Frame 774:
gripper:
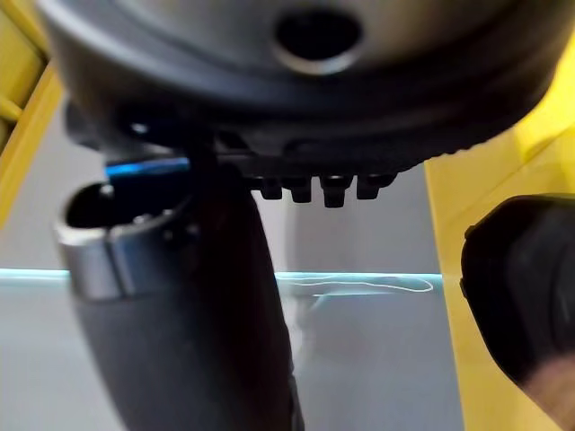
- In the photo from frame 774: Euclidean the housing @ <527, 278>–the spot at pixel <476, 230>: 3 centimeters
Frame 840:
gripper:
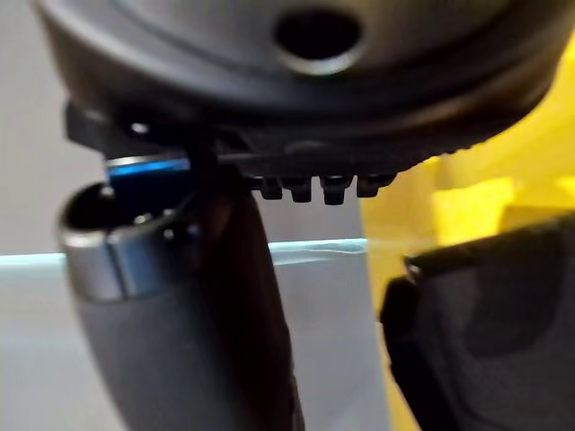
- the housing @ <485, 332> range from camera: 9 centimeters
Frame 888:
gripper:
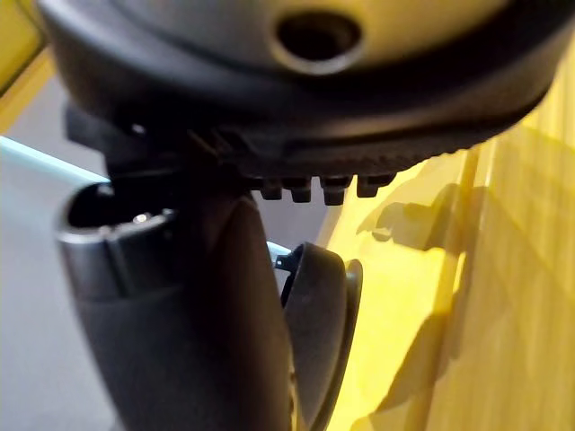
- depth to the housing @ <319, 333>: 16 centimeters
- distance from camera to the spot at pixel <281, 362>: 8 centimeters
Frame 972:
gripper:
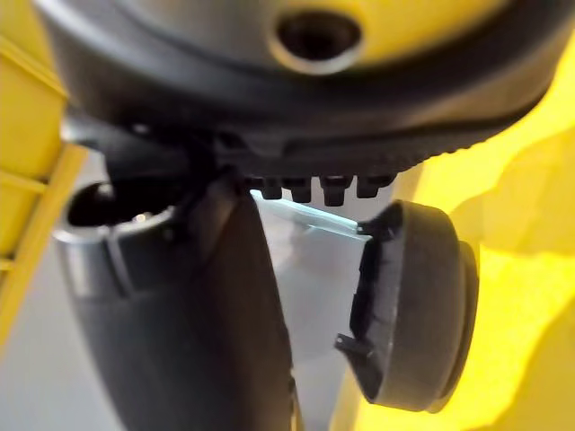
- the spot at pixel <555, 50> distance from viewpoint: 5 centimeters
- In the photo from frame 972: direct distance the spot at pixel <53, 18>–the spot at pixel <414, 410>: 19 centimeters
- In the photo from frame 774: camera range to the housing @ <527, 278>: 10 centimeters
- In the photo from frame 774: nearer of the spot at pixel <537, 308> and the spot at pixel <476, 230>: the spot at pixel <537, 308>
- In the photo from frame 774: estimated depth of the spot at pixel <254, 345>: 7 centimeters
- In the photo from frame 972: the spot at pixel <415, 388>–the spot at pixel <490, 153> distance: 14 centimeters
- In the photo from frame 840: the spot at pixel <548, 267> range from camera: 8 centimeters
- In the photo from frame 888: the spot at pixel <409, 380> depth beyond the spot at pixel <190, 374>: 4 centimeters
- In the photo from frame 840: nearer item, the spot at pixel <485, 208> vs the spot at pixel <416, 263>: the spot at pixel <416, 263>
